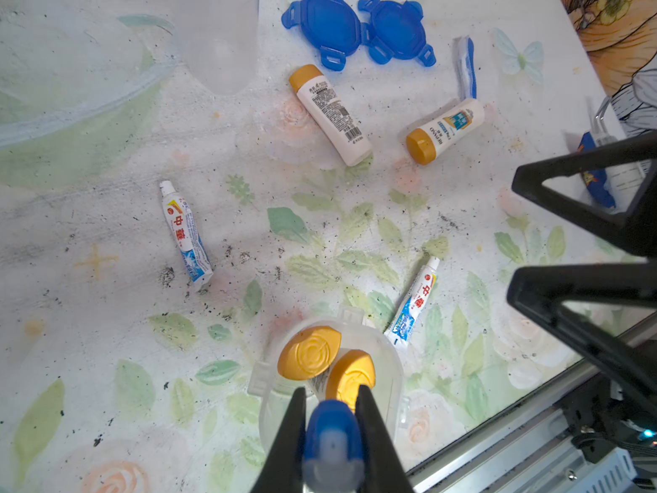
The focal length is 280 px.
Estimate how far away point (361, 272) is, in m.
0.31
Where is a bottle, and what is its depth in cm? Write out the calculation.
Location: (311, 85)
Edge pixels: (298, 68), (364, 159)
Size in the image = sqrt((364 - 298)^2 + (159 - 68)^2) = 112 px
Actual size: about 12.4 cm
Distance = focal length * actual size / size in the image = 280 * 12.4 / 112 = 31.0 cm
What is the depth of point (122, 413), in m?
0.23
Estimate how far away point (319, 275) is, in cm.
30.0
